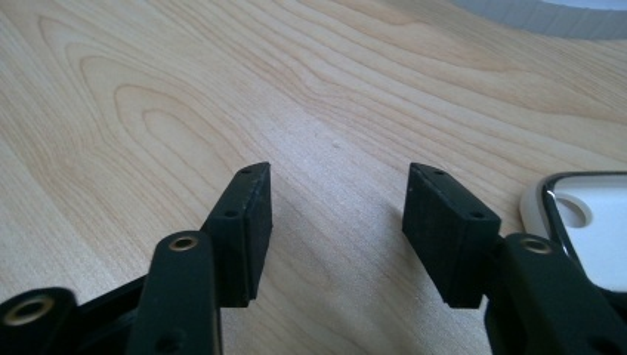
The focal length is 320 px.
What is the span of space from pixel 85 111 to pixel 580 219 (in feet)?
0.621

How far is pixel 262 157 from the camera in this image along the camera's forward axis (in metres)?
0.123

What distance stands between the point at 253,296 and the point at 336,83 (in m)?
0.100

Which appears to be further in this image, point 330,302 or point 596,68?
point 596,68

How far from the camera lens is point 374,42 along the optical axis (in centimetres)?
15.6

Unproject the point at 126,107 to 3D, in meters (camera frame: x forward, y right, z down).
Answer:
(0.136, -0.080, -0.030)

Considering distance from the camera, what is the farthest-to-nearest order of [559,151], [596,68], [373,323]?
[596,68], [559,151], [373,323]

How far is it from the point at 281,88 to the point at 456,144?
0.249 feet

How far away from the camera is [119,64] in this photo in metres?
0.150

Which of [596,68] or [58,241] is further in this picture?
[596,68]

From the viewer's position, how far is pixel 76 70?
148 millimetres

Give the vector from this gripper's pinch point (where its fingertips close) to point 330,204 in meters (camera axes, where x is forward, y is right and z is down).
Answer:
(0.000, -0.003, 0.003)

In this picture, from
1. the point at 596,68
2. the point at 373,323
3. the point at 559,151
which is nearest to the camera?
the point at 373,323

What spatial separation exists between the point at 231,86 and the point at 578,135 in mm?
145

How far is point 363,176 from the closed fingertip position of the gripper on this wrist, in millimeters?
13

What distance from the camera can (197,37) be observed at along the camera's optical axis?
158 mm

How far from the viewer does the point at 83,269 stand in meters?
0.102

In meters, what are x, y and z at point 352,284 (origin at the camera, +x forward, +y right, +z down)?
(0.099, 0.012, 0.033)

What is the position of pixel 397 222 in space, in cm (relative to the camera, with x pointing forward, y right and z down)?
(10.9, 2.9, 1.5)

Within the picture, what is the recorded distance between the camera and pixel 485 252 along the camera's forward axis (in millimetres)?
68

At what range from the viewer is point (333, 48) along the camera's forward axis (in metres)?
0.153

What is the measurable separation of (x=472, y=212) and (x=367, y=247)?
1.71 inches

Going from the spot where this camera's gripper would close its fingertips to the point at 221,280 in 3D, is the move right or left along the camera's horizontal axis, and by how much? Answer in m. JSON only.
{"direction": "left", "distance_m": 0.029}

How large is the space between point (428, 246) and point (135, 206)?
0.098 metres

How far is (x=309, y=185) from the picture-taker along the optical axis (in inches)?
4.59

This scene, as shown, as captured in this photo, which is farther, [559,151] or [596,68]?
[596,68]

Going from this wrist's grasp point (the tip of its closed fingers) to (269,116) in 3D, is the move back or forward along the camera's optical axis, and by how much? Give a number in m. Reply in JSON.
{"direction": "forward", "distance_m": 0.021}
